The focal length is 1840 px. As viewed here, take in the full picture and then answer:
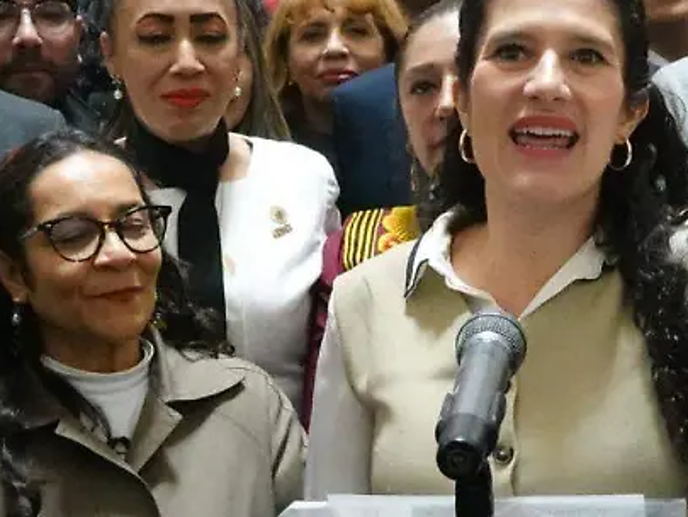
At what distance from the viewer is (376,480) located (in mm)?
1794

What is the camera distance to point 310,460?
6.25 ft

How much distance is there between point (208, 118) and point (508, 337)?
1.80 m

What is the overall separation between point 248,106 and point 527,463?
1.94 m

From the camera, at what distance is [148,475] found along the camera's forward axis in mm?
2265

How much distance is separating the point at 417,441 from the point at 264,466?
23.0 inches

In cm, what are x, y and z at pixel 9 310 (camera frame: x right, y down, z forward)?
(-43, 7, 239)

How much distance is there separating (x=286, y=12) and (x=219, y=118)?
760 mm

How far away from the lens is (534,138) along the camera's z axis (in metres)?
1.83

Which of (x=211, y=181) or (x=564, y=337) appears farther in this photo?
(x=211, y=181)

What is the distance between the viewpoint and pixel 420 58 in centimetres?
291

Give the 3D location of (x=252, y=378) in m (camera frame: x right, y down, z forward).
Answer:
(-0.12, 0.16, 2.41)

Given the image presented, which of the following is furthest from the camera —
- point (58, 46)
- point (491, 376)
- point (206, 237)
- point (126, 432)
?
point (58, 46)

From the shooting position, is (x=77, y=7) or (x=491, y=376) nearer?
(x=491, y=376)

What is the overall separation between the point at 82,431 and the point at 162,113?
35.6 inches

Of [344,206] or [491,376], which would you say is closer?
[491,376]

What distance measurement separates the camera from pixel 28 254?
93.2 inches

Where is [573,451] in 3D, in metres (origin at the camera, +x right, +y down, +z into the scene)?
(0.22, 0.18, 1.73)

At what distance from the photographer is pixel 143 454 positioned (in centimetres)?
227

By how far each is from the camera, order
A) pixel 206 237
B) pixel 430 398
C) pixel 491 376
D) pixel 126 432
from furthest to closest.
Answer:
pixel 206 237 > pixel 126 432 > pixel 430 398 > pixel 491 376

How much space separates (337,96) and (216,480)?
53.1 inches

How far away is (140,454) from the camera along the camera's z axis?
7.44ft

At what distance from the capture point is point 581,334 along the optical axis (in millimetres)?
1825
